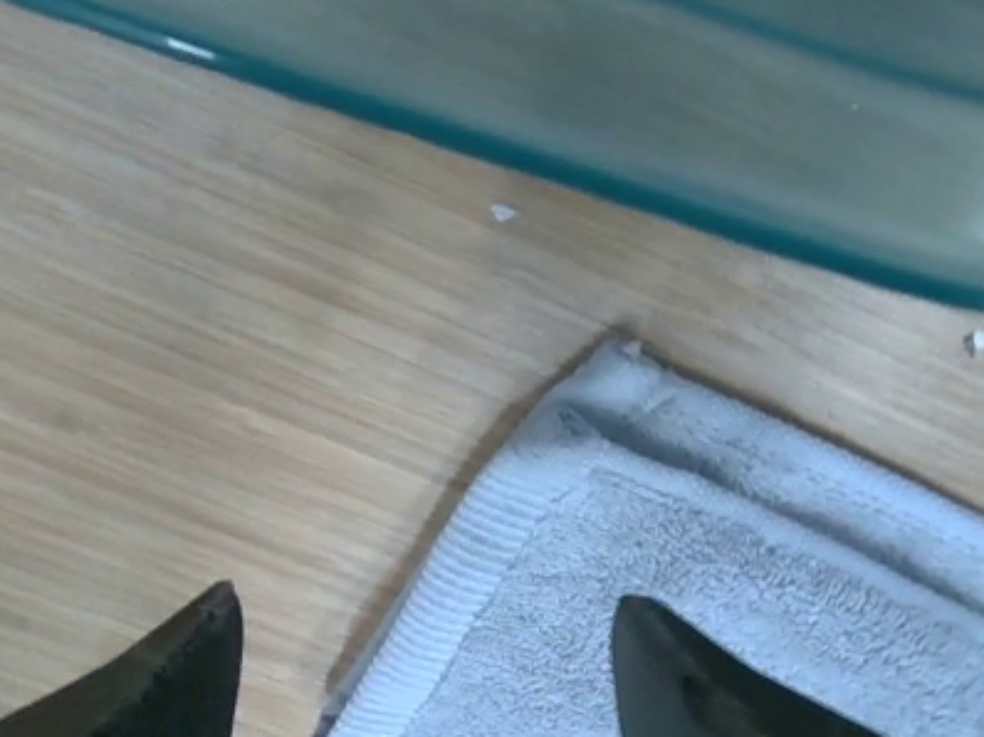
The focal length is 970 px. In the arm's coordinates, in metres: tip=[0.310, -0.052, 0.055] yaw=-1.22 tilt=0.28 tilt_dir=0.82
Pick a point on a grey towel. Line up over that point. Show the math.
Grey towel: at (775, 636)
Going straight down, the gripper lands at: (467, 448)
Offset right in the picture: about 0.066 m
Offset up in the picture: about -0.041 m
Picture right, in the arm's axes = (cos(yaw), sin(yaw)) = (cos(-1.22), sin(-1.22)) = (0.344, -0.939)
Picture up, in the arm's axes = (-sin(yaw), cos(yaw)) = (0.939, 0.344)
Move = offset right * picture right + offset up * picture up = 0.066 * (0.344, -0.939) + (-0.041) * (0.939, 0.344) = (-0.016, -0.076) m
New position = tip + move = (0.310, -0.052) + (-0.016, -0.076) = (0.294, -0.128) m
Length of the move = sqrt((-0.016)^2 + (-0.076)^2) = 0.078 m
Lined up before moving (within 0.02 m)? 0.078 >= 0.02, so no
